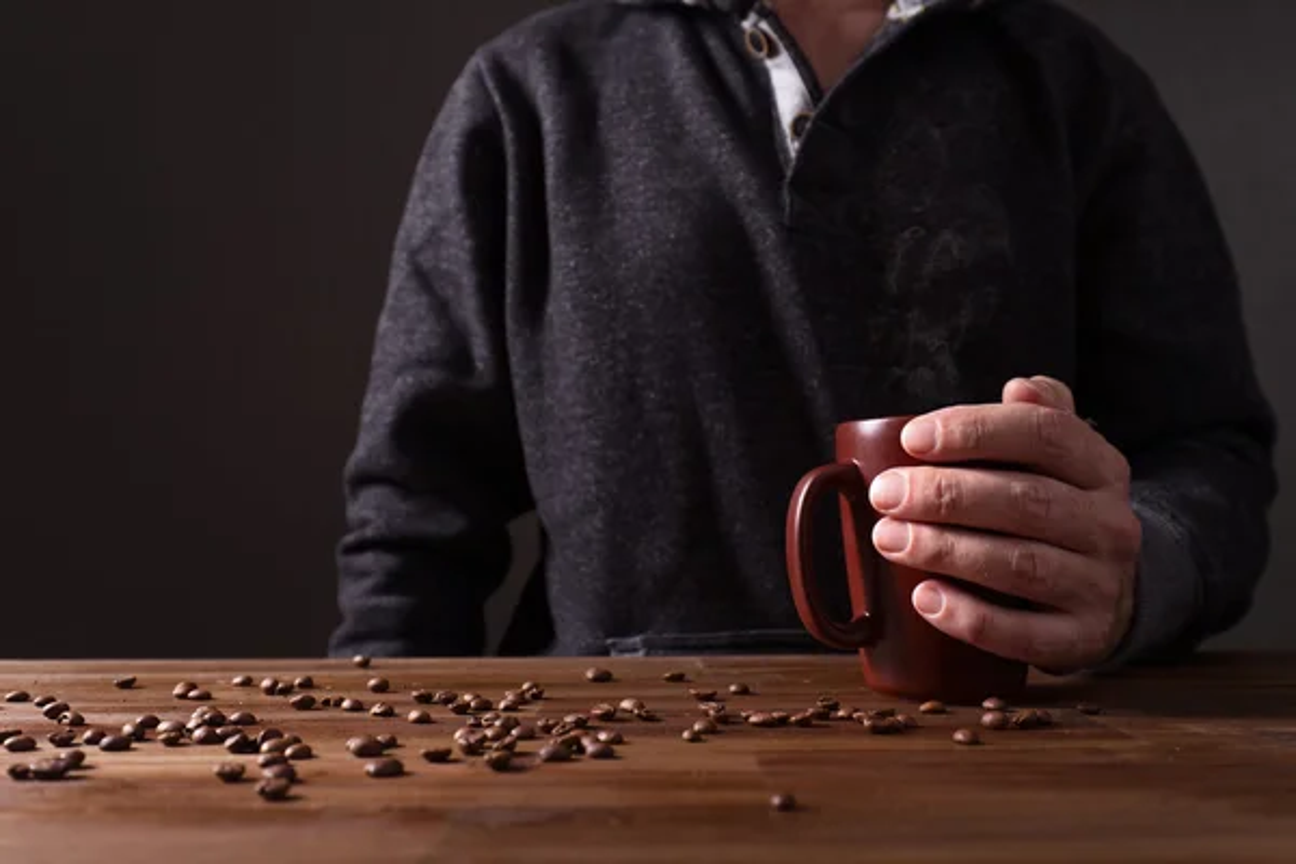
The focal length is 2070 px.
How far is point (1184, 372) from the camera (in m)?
1.285
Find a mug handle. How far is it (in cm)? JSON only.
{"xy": [804, 556], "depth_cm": 94.3}
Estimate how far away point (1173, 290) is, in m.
1.302
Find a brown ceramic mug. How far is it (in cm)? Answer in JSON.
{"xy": [884, 584], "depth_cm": 93.0}
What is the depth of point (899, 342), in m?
1.282
